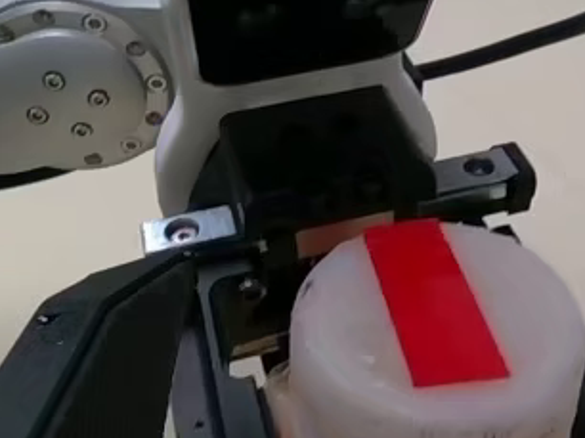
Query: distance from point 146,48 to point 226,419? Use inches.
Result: Roughly 4.5 in in a straight line.
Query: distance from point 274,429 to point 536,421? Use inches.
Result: Roughly 1.9 in in a straight line.
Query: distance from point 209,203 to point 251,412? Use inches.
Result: Roughly 1.9 in in a straight line.
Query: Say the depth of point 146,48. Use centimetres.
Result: Maybe 20.6 cm.
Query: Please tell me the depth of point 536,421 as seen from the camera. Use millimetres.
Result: 91 mm.
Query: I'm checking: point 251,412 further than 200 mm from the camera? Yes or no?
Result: no
